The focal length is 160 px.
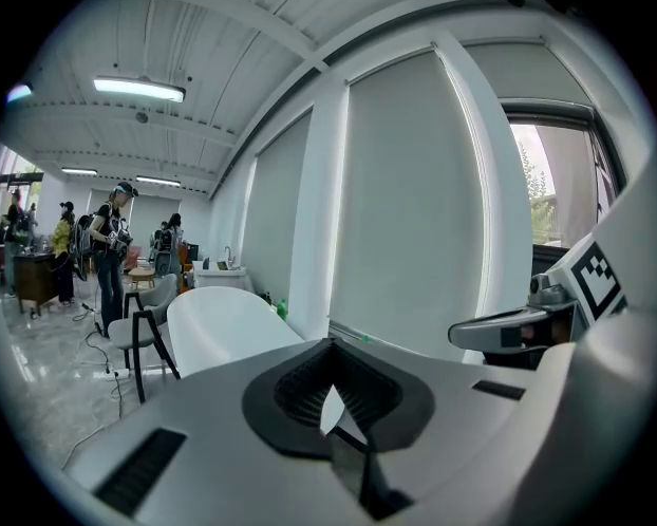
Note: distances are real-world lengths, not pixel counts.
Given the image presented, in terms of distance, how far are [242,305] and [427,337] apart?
125.6cm

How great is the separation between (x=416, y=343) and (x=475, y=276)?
15.60 inches

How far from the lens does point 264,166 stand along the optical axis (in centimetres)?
186.2

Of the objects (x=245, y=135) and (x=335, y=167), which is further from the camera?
(x=245, y=135)

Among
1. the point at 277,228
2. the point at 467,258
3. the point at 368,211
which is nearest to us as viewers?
the point at 467,258

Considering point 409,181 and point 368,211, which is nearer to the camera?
point 409,181

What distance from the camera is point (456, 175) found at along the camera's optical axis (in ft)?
1.80

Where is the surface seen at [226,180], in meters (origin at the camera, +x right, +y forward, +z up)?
(-2.212, 2.889, 1.800)

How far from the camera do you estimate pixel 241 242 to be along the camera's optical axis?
2146 mm

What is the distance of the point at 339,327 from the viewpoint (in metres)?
1.04

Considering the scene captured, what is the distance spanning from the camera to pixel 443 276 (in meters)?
0.59

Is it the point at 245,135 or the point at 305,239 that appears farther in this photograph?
the point at 245,135

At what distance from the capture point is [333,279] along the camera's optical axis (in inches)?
38.84

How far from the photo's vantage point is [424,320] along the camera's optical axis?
63.2 centimetres

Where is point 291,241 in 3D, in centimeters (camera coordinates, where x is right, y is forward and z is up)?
(-31.5, 131.1, 18.2)

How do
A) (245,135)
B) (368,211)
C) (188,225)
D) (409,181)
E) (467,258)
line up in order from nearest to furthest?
(467,258) < (409,181) < (368,211) < (245,135) < (188,225)

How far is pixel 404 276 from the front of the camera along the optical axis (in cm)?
70.8

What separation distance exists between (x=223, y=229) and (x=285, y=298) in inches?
83.10

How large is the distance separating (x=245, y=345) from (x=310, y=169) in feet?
4.41

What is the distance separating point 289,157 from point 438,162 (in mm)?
1388

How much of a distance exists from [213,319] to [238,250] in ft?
4.41

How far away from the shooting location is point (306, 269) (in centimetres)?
90.2

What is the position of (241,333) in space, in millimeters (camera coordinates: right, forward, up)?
(-666, 1077, -539)
